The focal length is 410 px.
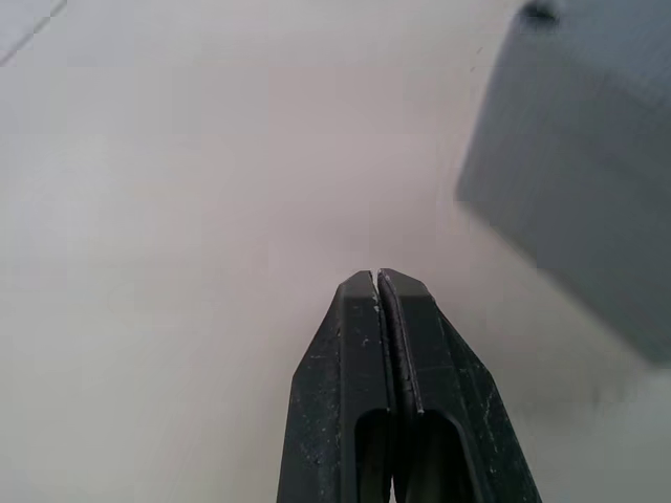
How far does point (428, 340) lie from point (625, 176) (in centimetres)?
4.4

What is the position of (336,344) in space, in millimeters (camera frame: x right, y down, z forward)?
(0, 15, 68)

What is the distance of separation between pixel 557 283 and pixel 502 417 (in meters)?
0.055

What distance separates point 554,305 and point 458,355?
0.050 meters

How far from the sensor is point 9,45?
0.567 ft

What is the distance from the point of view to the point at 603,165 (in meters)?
0.071

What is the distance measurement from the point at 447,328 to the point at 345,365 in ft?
0.063

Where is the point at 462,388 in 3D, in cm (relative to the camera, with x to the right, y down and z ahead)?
(1.9, 2.0, 6.1)

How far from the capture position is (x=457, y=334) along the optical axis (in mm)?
70

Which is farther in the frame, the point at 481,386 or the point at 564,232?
the point at 564,232

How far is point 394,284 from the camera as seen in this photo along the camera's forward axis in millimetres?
79

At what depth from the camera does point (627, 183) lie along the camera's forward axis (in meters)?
0.070

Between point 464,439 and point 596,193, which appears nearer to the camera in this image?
point 464,439

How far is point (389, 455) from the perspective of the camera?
0.061 meters

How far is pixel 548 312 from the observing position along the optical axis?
0.334 feet

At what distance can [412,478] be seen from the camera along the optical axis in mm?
61

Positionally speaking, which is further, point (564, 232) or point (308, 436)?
point (564, 232)

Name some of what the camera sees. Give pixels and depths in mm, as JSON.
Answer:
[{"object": "box", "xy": [577, 220], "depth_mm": 84}]
